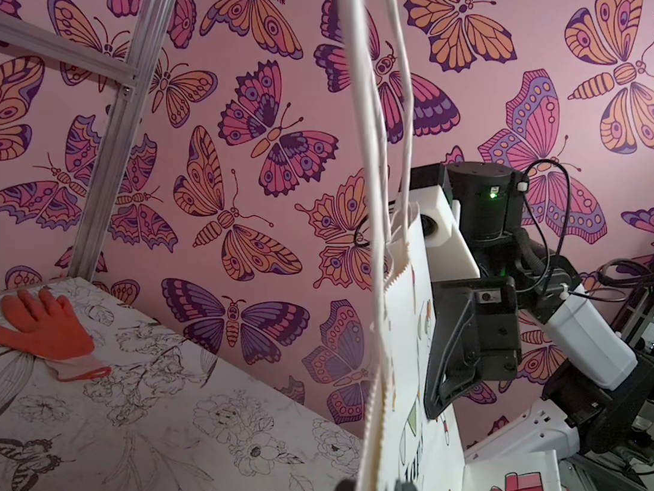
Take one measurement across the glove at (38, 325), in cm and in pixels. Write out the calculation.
True size ≈ 17.4 cm
Edge pixels: (0, 304), (96, 358)
Size in the image = √((96 - 0)² + (358 - 304)²) = 110 px
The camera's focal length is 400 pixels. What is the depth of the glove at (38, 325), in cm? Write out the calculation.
Distance = focal length · true size / size in the image = 400 · 17.4 / 110 = 63.3 cm
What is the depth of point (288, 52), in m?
0.713
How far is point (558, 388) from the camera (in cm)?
53.2
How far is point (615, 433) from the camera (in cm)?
49.6
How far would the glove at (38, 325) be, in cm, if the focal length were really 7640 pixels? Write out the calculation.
Distance = focal length · true size / size in the image = 7640 · 17.4 / 110 = 1208.5 cm
